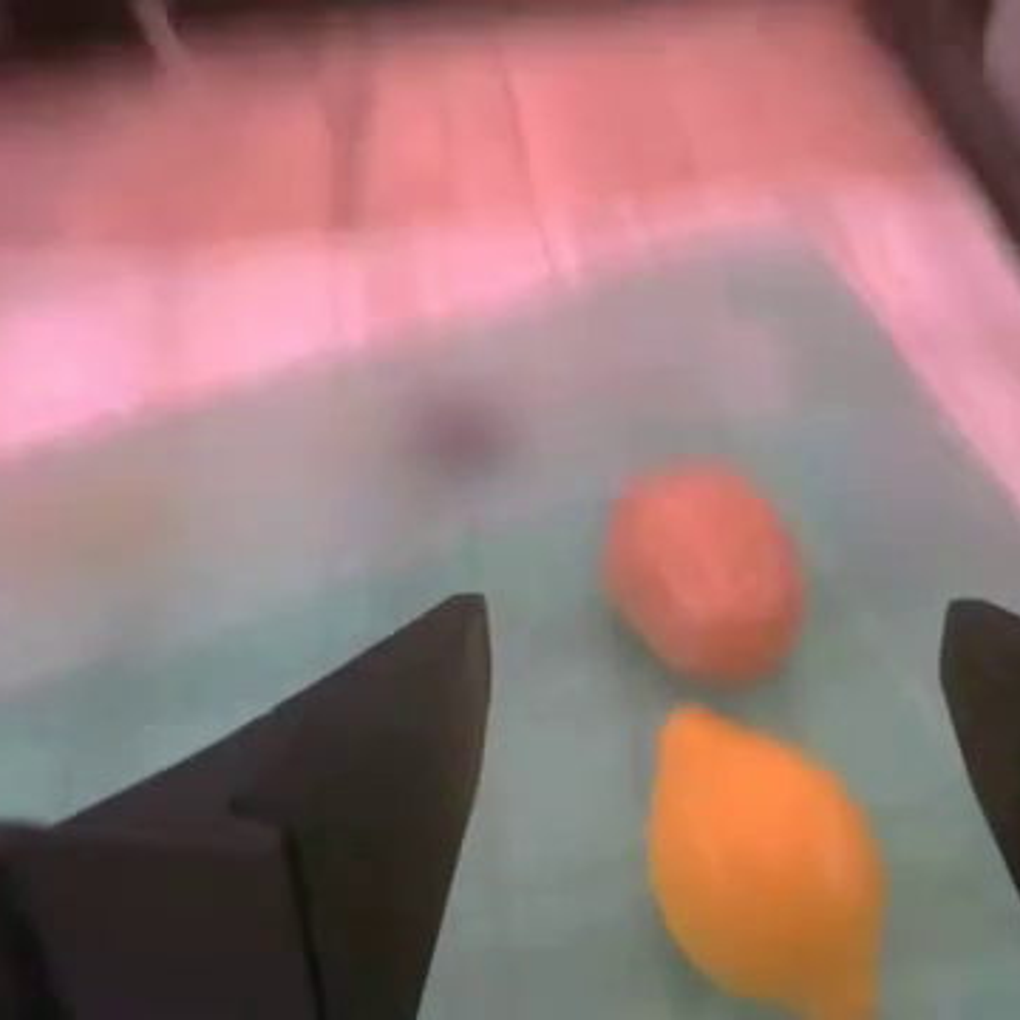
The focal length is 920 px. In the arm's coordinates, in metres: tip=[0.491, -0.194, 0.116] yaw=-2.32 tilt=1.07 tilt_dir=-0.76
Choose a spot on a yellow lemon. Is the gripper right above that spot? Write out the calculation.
Yellow lemon: pixel (769, 857)
Spot straight below the gripper: (668, 887)
Gap right in the image ≈ 0.018 m
Gap up in the image ≈ 0.001 m
Image right, in the arm's axes = (cos(yaw), sin(yaw)) = (cos(-2.32), sin(-2.32)) = (-0.681, -0.732)
Image up, in the arm's axes = (-sin(yaw), cos(yaw)) = (0.732, -0.681)
Move = gap right * image right + gap up * image up = 0.018 * (-0.681, -0.732) + 0.001 * (0.732, -0.681) = (-0.012, -0.014) m
New position = tip + move = (0.491, -0.194) + (-0.012, -0.014) = (0.479, -0.208) m
Length of the move = sqrt((-0.012)^2 + (-0.014)^2) = 0.018 m
Lined up (within 0.02 m)? 0.018 < 0.02, so yes
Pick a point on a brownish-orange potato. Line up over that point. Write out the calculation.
Brownish-orange potato: pixel (704, 568)
Spot straight below the gripper: (668, 887)
Gap right in the image ≈ 0.009 m
Gap up in the image ≈ 0.065 m
Image right, in the arm's axes = (cos(yaw), sin(yaw)) = (cos(-2.32), sin(-2.32)) = (-0.681, -0.732)
Image up, in the arm's axes = (-sin(yaw), cos(yaw)) = (0.732, -0.681)
Move = gap right * image right + gap up * image up = 0.009 * (-0.681, -0.732) + 0.065 * (0.732, -0.681) = (0.041, -0.051) m
New position = tip + move = (0.491, -0.194) + (0.041, -0.051) = (0.532, -0.245) m
Length of the move = sqrt(0.041^2 + (-0.051)^2) = 0.065 m
Lined up before moving (within 0.02 m)? 0.065 >= 0.02, so no
